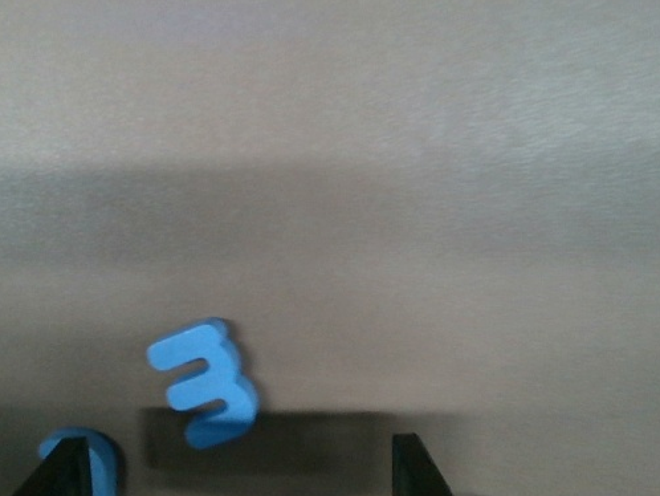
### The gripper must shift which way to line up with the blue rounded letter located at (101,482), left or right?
Left!

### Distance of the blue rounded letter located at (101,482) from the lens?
Looks like 16.6 cm.

